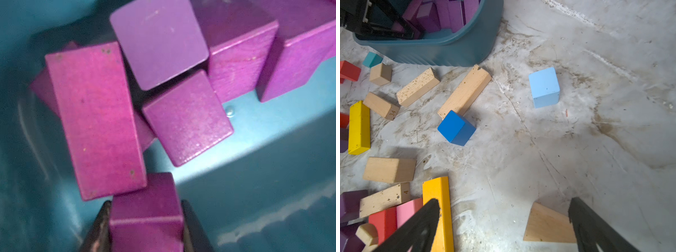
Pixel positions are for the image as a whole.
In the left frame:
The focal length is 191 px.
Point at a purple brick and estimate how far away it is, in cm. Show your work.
Pixel: (145, 208)
Edge pixels: (108, 219), (184, 219)
Span in pixels = 184 - 108 = 76 px
Actual span: about 2.6 cm
Depth = focal length * actual span / span in pixels = 191 * 2.6 / 76 = 6.5 cm
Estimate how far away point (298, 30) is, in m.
0.07
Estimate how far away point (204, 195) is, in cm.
11.3
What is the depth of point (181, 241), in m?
0.07
